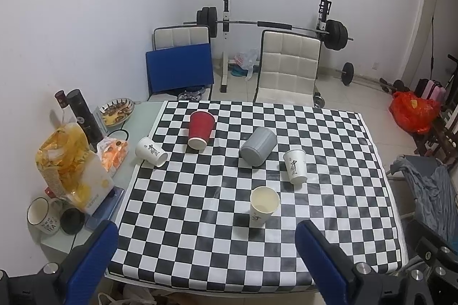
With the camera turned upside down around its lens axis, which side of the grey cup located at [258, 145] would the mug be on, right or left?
right
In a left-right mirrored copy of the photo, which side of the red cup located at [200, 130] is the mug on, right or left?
right
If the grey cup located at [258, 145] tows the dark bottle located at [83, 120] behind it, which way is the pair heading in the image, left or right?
right
